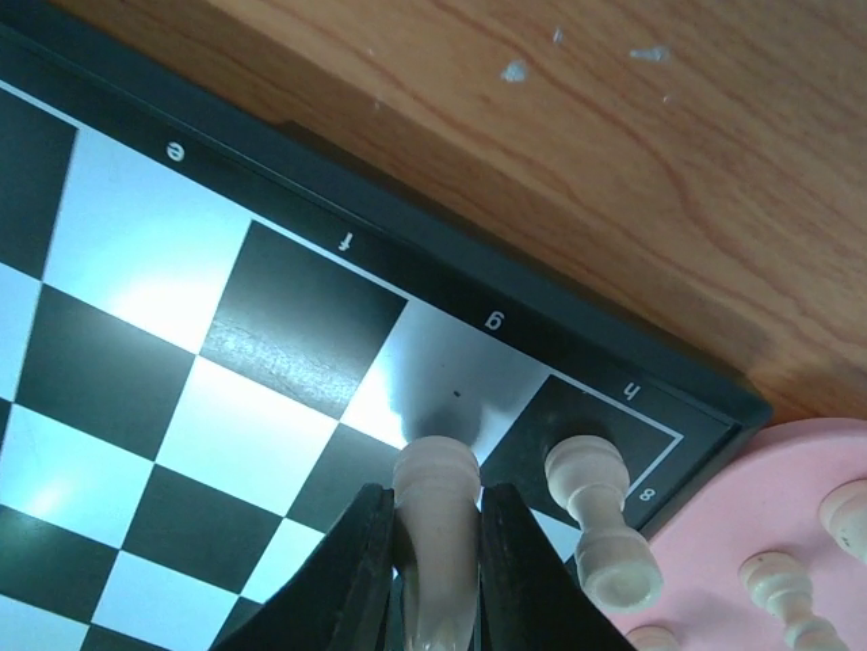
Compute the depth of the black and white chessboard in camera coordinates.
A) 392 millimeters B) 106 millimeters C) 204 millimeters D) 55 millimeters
B
